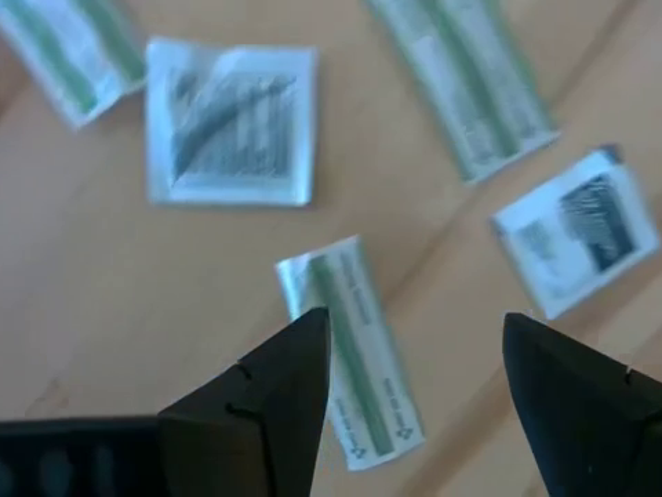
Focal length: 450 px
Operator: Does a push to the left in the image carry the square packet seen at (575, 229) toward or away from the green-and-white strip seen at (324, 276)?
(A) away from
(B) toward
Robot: B
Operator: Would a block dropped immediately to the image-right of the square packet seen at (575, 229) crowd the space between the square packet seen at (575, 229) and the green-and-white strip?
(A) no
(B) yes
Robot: A
